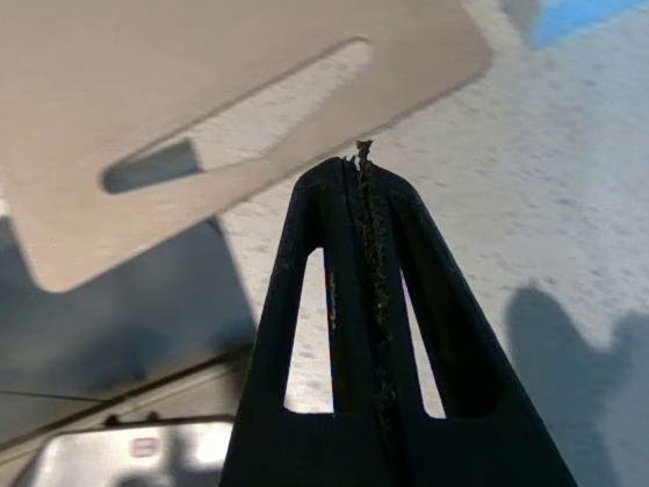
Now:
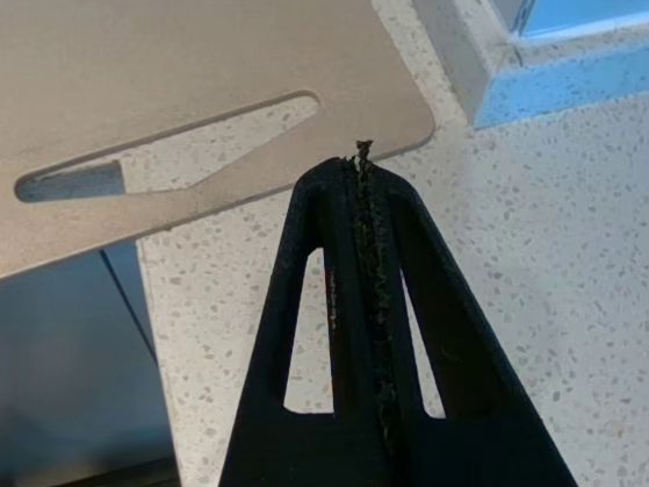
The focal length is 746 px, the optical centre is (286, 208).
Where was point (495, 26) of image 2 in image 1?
out of view
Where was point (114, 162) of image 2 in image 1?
[185, 139]
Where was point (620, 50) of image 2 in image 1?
out of view
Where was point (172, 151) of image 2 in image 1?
[237, 121]
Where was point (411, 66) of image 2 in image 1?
out of view
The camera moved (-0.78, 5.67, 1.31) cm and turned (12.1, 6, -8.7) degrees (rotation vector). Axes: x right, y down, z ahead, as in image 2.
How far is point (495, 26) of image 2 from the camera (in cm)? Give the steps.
In image 1: out of view, so can't triangulate
Depth by eye ≈ 34.0 cm
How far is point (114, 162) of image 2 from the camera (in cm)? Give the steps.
In image 1: (185, 139)
Lens distortion: small
Corrected for the turn = (185, 139) rotated by (-12.1, -6, 8.7) degrees = (104, 276)
Parallax in y = 276 − 162 = 114 px
Pixels from centre = 276 − 208 = 68 px
Depth = (focal length × move down − pixels from centre × move ahead) ÷ parallax = (746 × 5.67 − 68 × 1.31) ÷ 114 = (4229.82 − 89.08) ÷ 114 = 4140.74 ÷ 114 = 36.3 cm
